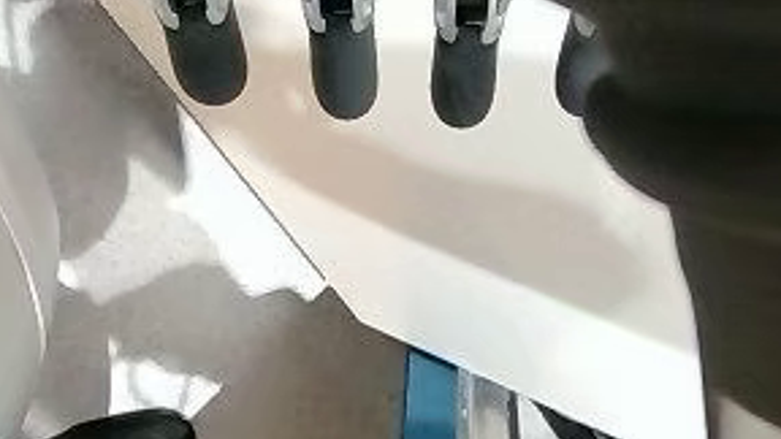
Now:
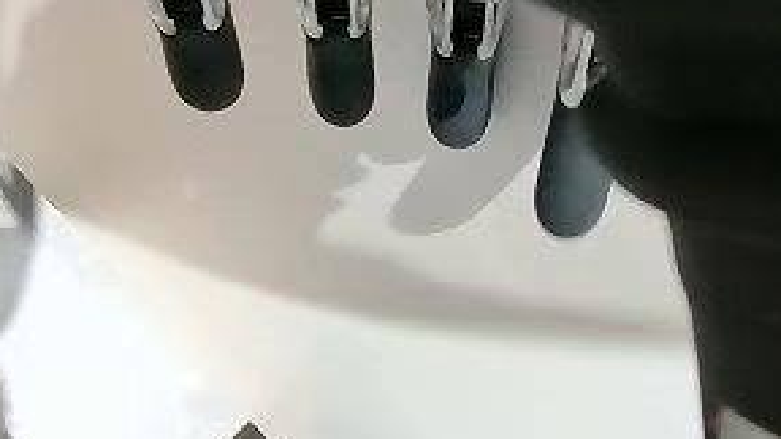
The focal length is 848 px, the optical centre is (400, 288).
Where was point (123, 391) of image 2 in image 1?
[213, 256]
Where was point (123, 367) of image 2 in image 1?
[213, 234]
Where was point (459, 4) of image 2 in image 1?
on the gripper
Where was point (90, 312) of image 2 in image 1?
[185, 182]
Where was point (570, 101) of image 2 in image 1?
out of view
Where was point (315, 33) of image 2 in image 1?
on the gripper
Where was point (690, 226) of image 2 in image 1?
on the gripper
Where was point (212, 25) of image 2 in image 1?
on the gripper
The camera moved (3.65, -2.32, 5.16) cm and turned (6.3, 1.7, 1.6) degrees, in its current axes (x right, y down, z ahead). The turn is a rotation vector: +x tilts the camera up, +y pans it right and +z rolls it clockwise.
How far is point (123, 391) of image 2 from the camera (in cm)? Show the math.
In image 1: (213, 256)
Lens distortion: small
Without the rotation = (213, 256) rotated by (-6.3, -1.7, -1.6) degrees = (186, 355)
Shift in x = 186 - 123 = 63 px
Pixels from centre = 186 - 400 = -214 px
Depth = (focal length × move right - pixels from centre × move ahead) / shift = (848 × 3.65 - (-214) × 5.16) / 63 = (3095.2 - (-1104.24)) / 63 = 4199.44 / 63 = 66.7 cm
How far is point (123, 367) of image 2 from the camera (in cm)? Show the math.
In image 1: (213, 234)
Lens distortion: small
Without the rotation = (213, 234) rotated by (-6.3, -1.7, -1.6) degrees = (186, 333)
Shift in x = 186 - 123 = 63 px
Pixels from centre = 186 - 400 = -214 px
Depth = (focal length × move right - pixels from centre × move ahead) / shift = (848 × 3.65 - (-214) × 5.16) / 63 = (3095.2 - (-1104.24)) / 63 = 4199.44 / 63 = 66.7 cm
